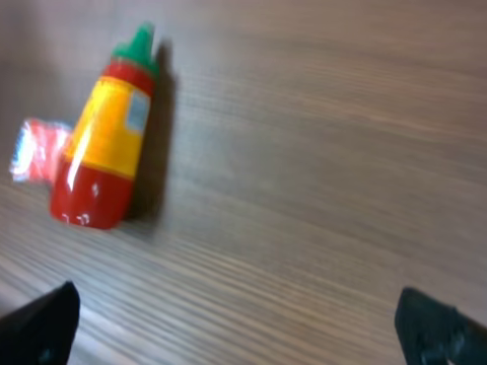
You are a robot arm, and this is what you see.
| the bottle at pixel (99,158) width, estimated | 5.2 centimeters |
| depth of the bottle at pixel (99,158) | 25.7 centimeters |
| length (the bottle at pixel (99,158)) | 15.7 centimeters |
